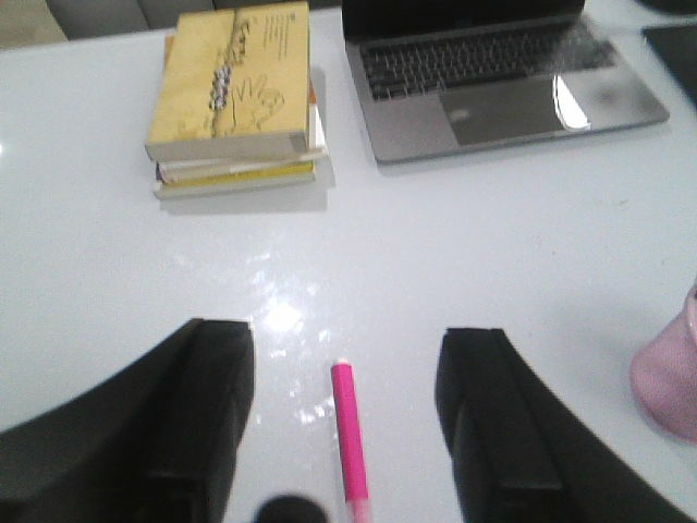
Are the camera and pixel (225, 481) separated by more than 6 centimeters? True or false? true
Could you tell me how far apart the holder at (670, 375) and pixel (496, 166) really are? 24.1 centimeters
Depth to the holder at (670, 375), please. 35.4 centimeters
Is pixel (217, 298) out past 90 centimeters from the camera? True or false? false
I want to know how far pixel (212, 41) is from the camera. 55.4 centimeters
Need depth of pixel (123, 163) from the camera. 54.4 centimeters
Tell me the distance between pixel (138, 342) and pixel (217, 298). 6.9 centimeters
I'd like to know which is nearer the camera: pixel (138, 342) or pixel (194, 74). pixel (138, 342)
